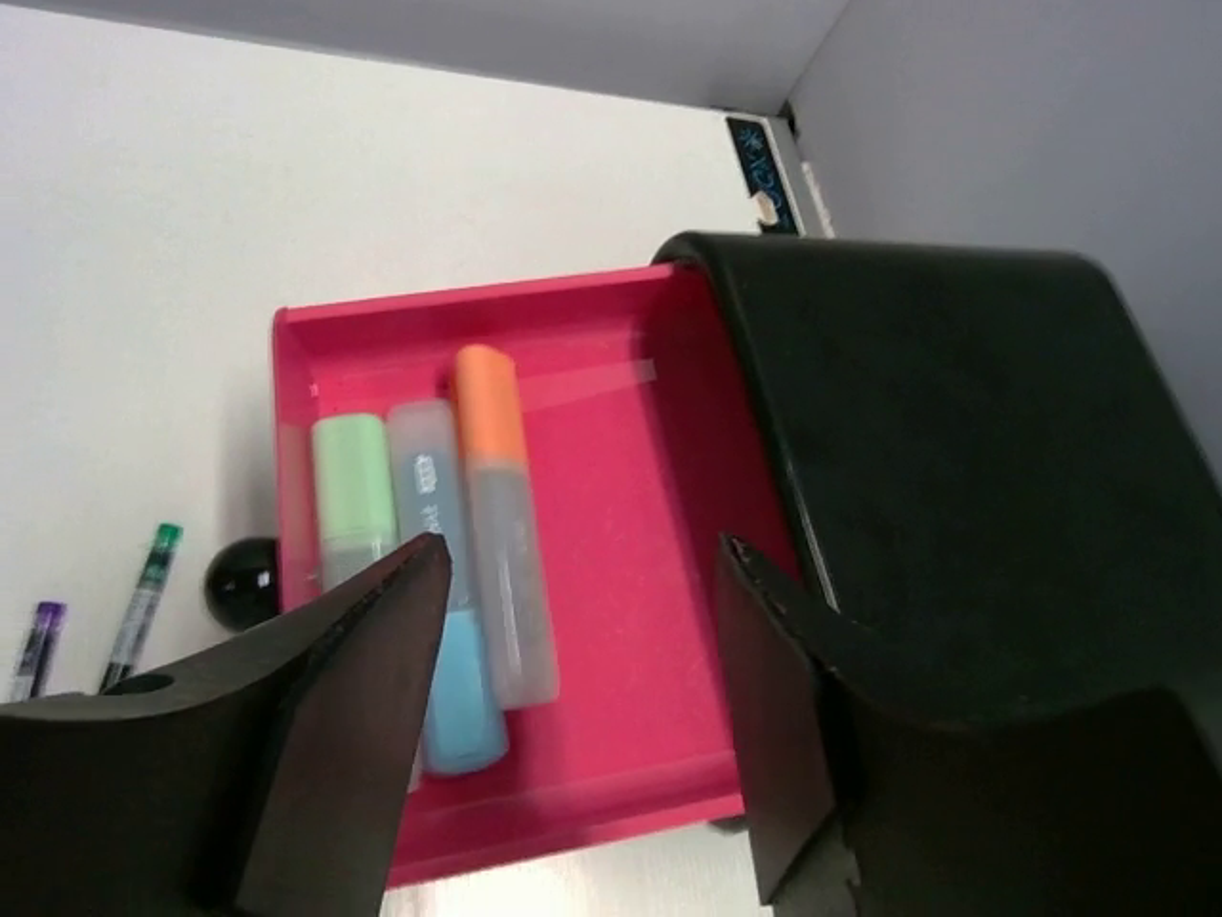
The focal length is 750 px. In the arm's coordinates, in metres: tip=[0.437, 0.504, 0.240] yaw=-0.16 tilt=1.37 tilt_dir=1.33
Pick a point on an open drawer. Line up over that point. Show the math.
Open drawer: at (631, 574)
Where the gripper would land: (485, 648)
Error right in the picture ≈ 0.046 m
Error up in the picture ≈ 0.029 m
Picture right, in the arm's axes = (cos(yaw), sin(yaw)) = (cos(-0.16), sin(-0.16)) = (0.987, -0.159)
Picture up, in the arm's axes = (-sin(yaw), cos(yaw)) = (0.159, 0.987)
Move = error right · picture right + error up · picture up = 0.046 · (0.987, -0.159) + 0.029 · (0.159, 0.987) = (0.050, 0.021) m
New position = tip + move = (0.437, 0.504) + (0.050, 0.021) = (0.487, 0.525) m
Distance to move = √(0.050² + 0.021²) = 0.054 m
Lined up already (within 0.02 m)? 0.054 ≥ 0.02, so no
